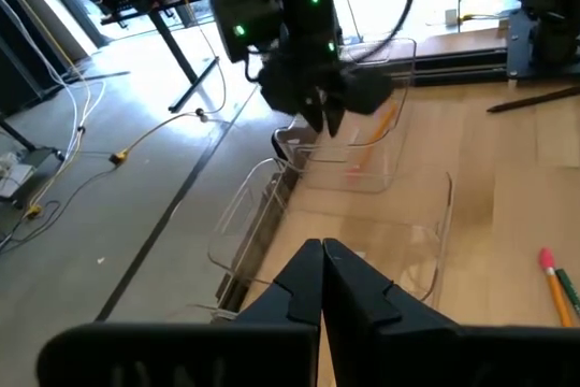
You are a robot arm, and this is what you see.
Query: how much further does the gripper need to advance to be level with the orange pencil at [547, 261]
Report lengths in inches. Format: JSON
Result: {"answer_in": 9.1}
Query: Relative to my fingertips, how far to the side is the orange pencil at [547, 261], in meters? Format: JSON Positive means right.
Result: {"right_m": 0.266}
